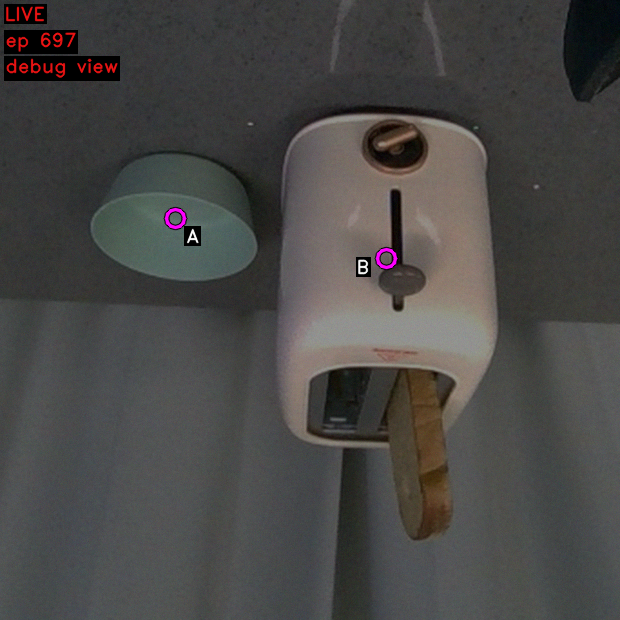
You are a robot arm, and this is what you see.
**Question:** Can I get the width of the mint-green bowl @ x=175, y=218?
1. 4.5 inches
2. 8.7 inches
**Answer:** 1.

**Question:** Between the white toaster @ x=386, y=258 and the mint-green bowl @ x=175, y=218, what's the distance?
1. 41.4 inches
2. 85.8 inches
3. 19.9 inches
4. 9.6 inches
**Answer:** 4.

